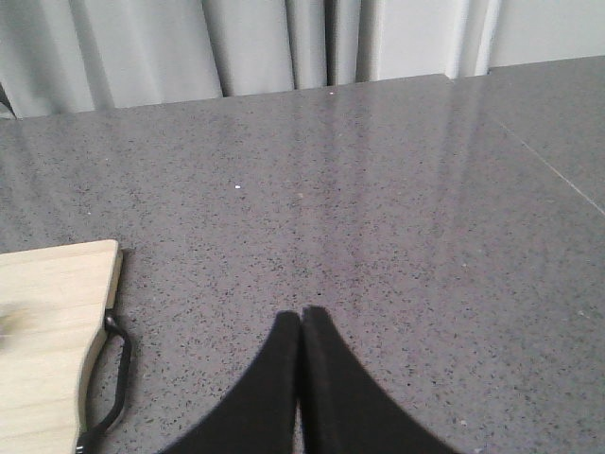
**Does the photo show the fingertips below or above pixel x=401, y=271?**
In the photo, the fingertips are below pixel x=401, y=271.

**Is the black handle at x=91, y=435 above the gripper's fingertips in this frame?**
No.

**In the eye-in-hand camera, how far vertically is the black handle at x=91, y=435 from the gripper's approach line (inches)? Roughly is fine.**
Estimate: 6in down.

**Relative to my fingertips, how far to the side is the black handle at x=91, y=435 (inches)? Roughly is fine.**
5in left, approximately.

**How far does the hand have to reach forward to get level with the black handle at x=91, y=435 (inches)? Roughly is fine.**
The black handle at x=91, y=435 is 5in ahead.

